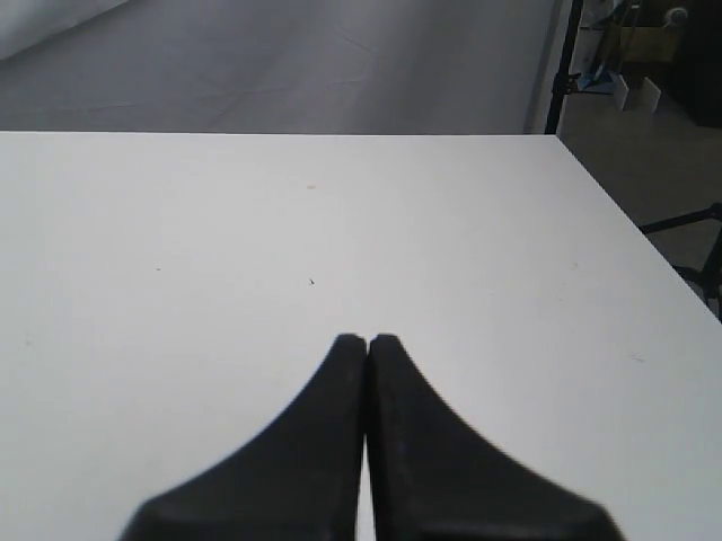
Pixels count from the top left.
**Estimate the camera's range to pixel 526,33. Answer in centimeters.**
116.0 centimeters

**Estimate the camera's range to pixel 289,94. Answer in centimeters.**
115.8 centimeters

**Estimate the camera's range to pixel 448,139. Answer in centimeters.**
68.5 centimeters

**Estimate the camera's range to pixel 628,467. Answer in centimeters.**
30.9 centimeters

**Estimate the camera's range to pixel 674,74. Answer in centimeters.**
326.8 centimeters

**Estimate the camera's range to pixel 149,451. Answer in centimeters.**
30.5 centimeters

